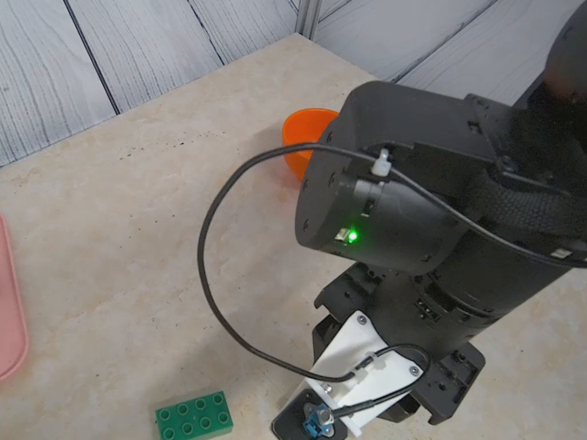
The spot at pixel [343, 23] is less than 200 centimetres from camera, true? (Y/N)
Y

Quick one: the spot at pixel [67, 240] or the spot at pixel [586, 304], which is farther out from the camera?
spot at pixel [586, 304]

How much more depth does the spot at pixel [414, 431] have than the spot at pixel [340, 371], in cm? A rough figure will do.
13

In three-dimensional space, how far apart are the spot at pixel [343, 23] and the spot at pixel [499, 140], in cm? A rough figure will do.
71

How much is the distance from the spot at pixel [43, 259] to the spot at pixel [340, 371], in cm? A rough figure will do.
33

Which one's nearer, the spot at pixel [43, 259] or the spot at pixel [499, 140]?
spot at pixel [499, 140]

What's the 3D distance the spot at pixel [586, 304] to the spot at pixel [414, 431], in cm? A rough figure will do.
29

